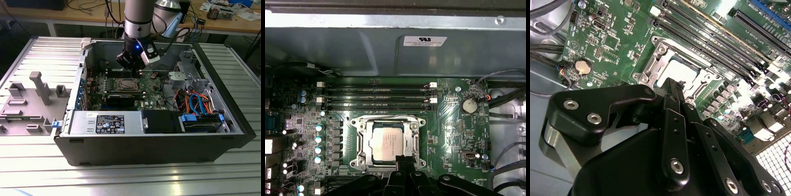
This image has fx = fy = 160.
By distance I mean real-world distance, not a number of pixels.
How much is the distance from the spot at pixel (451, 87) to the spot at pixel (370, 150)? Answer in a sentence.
Going straight from the spot at pixel (451, 87) to the spot at pixel (370, 150) covers 0.142 metres.

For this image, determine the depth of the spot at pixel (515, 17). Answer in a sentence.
The spot at pixel (515, 17) lies at roughly 0.081 metres from the camera.

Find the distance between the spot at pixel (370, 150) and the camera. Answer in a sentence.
Seen from the camera, the spot at pixel (370, 150) lies at a depth of 0.212 metres.

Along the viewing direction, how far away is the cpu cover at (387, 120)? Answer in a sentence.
Looking through the camera, the cpu cover at (387, 120) is about 0.220 metres away.

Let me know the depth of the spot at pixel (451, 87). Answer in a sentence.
From the lens, the spot at pixel (451, 87) is about 0.229 metres away.

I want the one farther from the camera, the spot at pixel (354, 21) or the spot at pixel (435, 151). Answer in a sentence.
Looking at the spot at pixel (354, 21) and the spot at pixel (435, 151), the one further back is the spot at pixel (435, 151).

